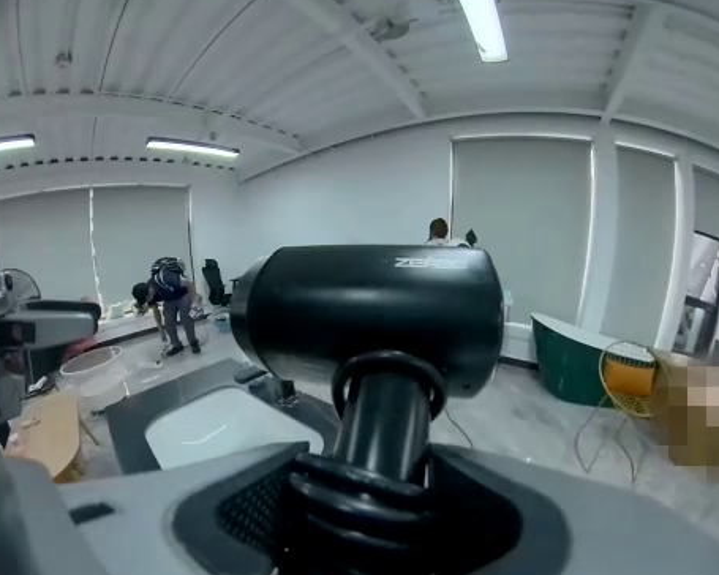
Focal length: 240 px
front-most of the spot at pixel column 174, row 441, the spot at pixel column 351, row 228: the spot at pixel column 174, row 441
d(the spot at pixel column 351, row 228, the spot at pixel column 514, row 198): 2.08 m
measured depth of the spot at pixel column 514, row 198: 2.31 m
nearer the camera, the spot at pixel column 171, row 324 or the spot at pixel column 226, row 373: the spot at pixel column 226, row 373
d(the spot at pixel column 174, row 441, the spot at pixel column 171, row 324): 2.94 m
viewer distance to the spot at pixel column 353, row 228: 3.35 m
